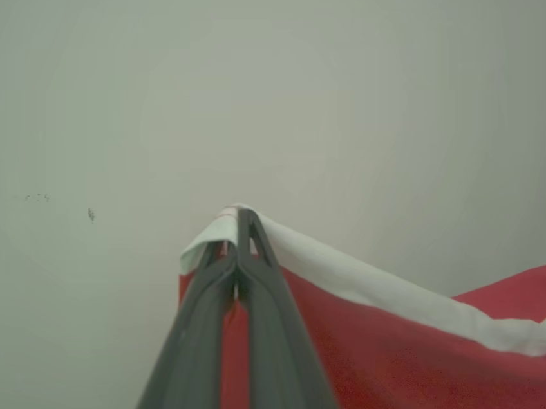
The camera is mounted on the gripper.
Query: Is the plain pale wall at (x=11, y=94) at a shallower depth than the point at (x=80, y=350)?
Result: yep
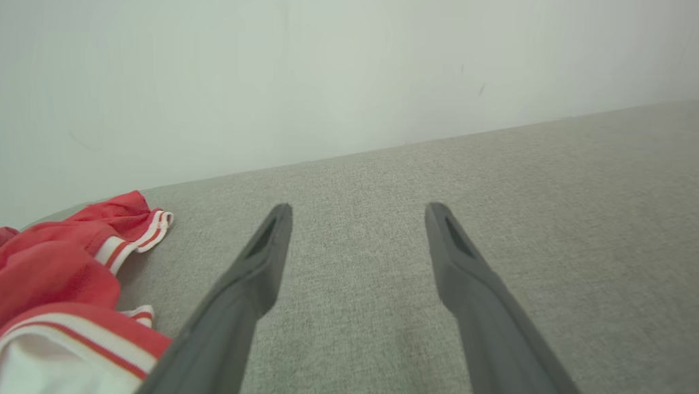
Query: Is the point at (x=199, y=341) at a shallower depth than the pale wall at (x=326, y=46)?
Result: yep
